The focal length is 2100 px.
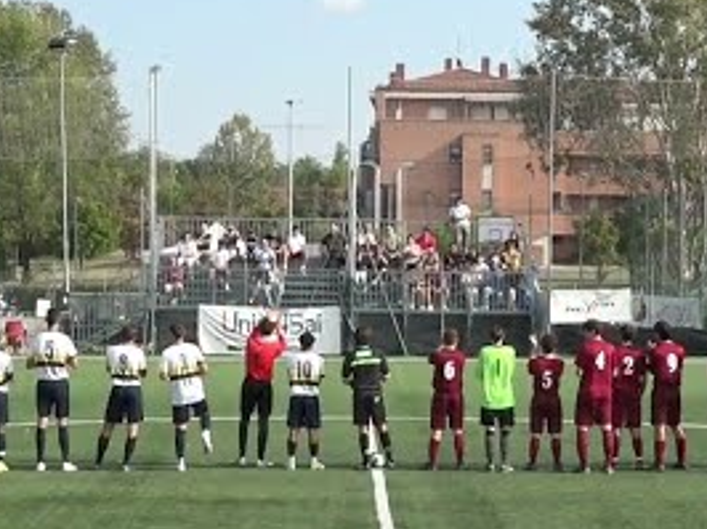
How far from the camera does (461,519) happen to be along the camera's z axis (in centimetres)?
2085

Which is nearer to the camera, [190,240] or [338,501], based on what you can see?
[338,501]

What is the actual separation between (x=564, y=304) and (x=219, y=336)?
9.52 meters

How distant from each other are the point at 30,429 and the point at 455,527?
491 inches

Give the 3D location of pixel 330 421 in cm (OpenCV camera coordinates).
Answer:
(-36, 245, 3279)

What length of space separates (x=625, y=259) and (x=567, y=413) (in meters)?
37.0

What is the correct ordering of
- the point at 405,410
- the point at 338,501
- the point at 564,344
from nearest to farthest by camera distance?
the point at 338,501, the point at 405,410, the point at 564,344

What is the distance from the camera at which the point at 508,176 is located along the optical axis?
254ft

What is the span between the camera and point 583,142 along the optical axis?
62.8 m

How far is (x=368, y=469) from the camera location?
25.6 meters

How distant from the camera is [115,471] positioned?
2529cm

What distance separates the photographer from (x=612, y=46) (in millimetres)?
71457

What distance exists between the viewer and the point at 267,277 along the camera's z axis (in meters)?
58.2

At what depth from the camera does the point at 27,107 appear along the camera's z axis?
62.2 m

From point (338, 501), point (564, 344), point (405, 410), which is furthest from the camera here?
point (564, 344)

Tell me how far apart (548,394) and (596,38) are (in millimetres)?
47256

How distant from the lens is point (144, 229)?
213 ft

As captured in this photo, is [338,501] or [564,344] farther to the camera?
[564,344]

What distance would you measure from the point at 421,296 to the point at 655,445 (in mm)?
31196

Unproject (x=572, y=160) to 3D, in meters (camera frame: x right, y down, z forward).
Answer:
(6.68, -3.16, 63.96)

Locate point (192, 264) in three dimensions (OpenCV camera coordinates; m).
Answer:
(-4.47, 0.01, 58.68)

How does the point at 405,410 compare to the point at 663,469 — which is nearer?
the point at 663,469

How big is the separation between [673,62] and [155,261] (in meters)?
21.9
